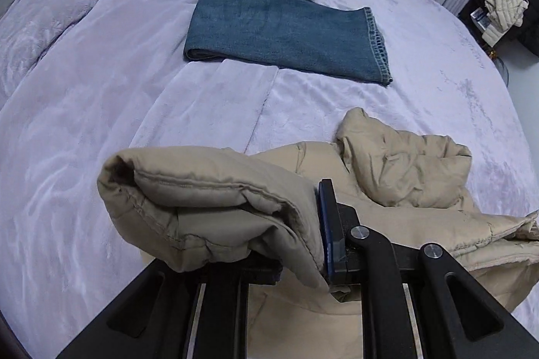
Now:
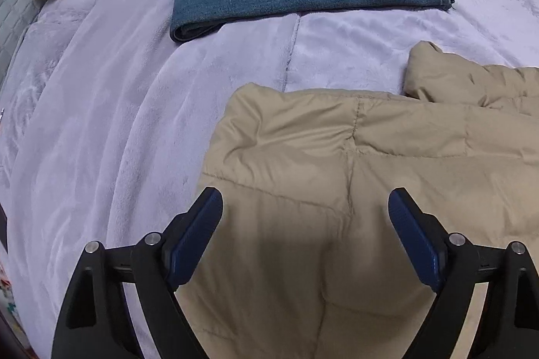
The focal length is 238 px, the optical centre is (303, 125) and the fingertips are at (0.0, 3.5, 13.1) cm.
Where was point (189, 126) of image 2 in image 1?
[192, 124]
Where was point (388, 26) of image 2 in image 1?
[337, 90]
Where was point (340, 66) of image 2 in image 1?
[298, 110]
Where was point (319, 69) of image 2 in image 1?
[284, 109]
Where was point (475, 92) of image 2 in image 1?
[381, 147]
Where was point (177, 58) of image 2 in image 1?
[187, 72]
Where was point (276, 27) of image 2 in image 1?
[262, 72]
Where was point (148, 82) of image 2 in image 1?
[163, 83]
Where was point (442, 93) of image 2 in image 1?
[358, 143]
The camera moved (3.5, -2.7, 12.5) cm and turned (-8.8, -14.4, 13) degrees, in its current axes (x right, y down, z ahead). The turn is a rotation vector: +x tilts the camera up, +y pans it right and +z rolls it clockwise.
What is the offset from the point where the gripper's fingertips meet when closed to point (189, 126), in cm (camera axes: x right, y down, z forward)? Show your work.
Same point in image 1: (192, 124)
Lens distortion: small
Without the rotation = (192, 124) rotated by (8.8, 14.4, -13) degrees = (256, 106)
Parallax in x = 256 − 189 = 67 px
Pixels from centre = 256 − 303 = -47 px
Depth = (focal length × move right − pixels from centre × move ahead) / parallax = (238 × 3.5 − (-47) × 12.5) / 67 = (833 − (-587.5)) / 67 = 1420.5 / 67 = 21.2 cm
Right of the camera ≈ -11.1 cm
Down from the camera ≈ 0.1 cm
From the fingertips = (right, down, depth) − fingertips = (-11.1, 0.1, 21.2) − (0.0, 3.5, 13.1) = (-11.1, -3.4, 8.1) cm
Would the fingertips close on that exact spot? no
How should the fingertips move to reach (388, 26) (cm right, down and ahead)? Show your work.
Same point in image 1: (337, 90)
Lens distortion: too large to triangulate
Depth ≈ 27.7 cm
Right of the camera ≈ 11.1 cm
Down from the camera ≈ -12.9 cm
From the fingertips = (right, down, depth) − fingertips = (11.1, -12.9, 27.7) − (0.0, 3.5, 13.1) = (11.1, -16.4, 14.6) cm
Would the fingertips close on that exact spot? no
